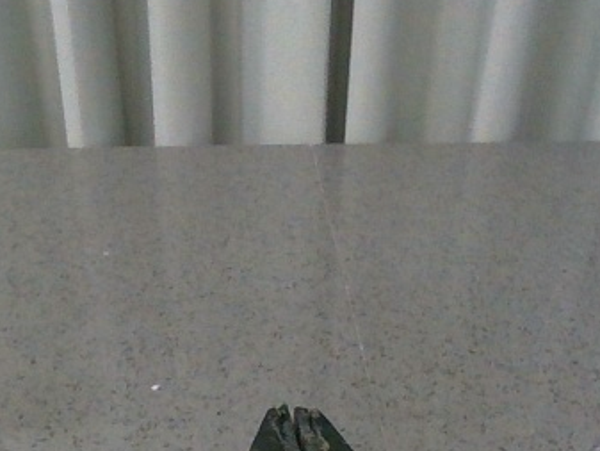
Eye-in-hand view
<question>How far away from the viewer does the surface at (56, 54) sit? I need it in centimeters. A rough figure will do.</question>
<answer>65</answer>
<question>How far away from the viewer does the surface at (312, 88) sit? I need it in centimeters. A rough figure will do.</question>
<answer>66</answer>
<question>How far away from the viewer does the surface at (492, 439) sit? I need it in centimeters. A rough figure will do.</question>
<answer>33</answer>
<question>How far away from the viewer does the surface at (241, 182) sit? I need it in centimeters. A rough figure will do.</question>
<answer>59</answer>
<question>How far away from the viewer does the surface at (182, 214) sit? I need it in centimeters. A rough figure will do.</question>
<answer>53</answer>
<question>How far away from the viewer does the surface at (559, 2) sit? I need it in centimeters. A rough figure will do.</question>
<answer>66</answer>
